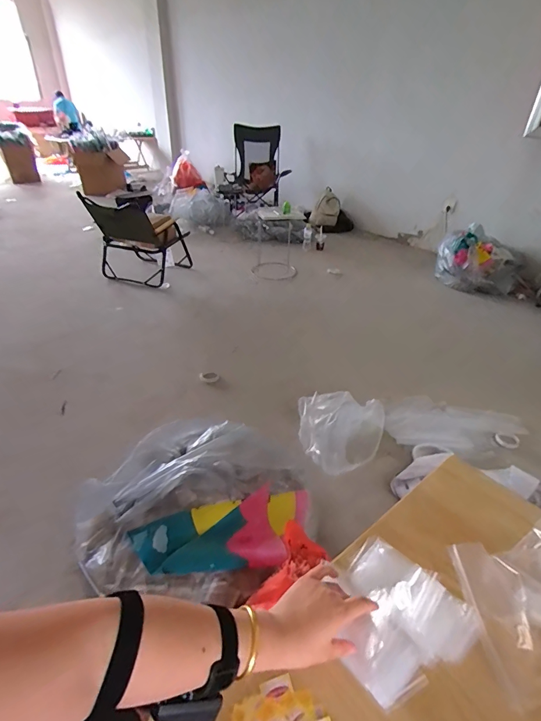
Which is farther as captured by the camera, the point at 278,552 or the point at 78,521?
the point at 78,521

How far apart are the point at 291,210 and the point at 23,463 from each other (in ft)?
7.315

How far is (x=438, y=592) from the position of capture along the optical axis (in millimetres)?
517

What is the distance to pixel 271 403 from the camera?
221.6 cm

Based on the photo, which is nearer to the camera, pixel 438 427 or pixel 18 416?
pixel 438 427

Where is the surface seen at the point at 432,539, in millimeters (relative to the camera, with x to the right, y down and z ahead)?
(274, 303, 641)

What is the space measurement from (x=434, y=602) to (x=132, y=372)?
1816 mm

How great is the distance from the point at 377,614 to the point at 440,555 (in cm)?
16.7

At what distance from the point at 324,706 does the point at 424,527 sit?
1.026 feet

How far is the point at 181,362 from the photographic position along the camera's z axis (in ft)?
6.886

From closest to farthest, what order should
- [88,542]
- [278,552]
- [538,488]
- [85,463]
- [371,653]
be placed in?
[371,653] < [278,552] < [88,542] < [538,488] < [85,463]

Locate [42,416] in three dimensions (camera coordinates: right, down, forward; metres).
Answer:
(-1.109, 0.273, 1.844)

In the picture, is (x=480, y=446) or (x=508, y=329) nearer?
(x=480, y=446)

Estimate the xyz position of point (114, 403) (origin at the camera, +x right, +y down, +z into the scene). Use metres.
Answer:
(-0.798, 0.219, 1.941)

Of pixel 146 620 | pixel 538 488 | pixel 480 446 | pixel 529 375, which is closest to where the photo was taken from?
pixel 146 620

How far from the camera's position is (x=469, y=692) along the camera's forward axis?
1.511ft

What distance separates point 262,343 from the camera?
7.416 feet

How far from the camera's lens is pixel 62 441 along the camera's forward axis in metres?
1.829

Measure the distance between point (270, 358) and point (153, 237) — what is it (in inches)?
48.37

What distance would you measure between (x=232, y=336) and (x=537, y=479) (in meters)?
1.550

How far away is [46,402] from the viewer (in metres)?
1.864

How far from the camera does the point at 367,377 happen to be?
2346mm

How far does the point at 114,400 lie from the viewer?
76.66 inches
